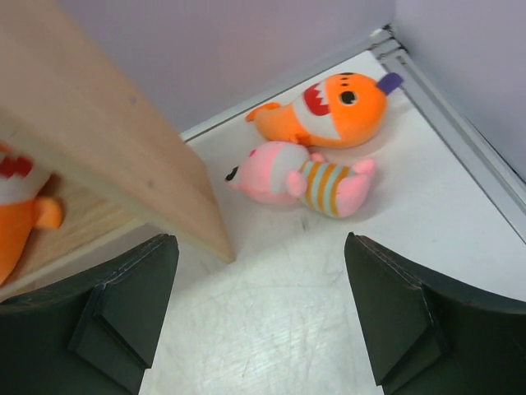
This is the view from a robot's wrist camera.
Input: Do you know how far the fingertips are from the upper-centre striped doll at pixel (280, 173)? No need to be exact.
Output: 0.29 m.
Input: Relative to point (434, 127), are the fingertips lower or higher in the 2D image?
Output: Lower.
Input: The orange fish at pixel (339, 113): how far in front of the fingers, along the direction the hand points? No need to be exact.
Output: 0.28 m.
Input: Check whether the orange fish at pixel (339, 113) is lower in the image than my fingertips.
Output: No.
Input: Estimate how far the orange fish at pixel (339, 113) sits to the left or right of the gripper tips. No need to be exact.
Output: Right: 0.11 m.
